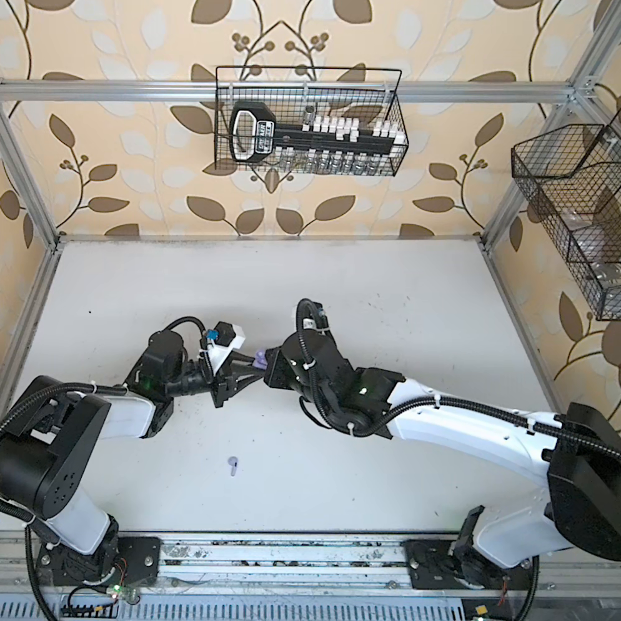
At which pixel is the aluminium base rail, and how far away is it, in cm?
(593, 565), 76.4 cm
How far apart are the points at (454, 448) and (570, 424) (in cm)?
11.6
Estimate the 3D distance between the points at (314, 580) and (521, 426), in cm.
46.1
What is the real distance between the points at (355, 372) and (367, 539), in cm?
34.3
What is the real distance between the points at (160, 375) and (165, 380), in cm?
1.7
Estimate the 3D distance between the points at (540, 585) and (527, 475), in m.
0.428
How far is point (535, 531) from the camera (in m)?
0.527
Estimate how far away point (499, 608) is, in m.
0.717
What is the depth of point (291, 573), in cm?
74.6
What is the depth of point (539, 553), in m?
0.558
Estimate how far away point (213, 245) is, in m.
1.223
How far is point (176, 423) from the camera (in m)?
0.927
